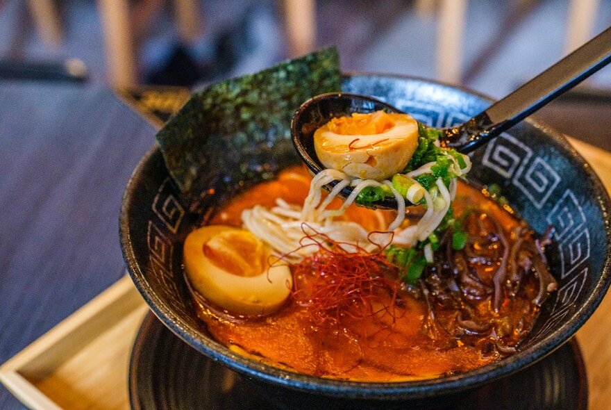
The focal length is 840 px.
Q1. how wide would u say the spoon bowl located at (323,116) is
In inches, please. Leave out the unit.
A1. 1.8

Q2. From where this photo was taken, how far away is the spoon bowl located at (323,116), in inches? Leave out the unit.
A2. 13.8

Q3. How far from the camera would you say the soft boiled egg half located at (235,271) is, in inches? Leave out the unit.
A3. 13.4

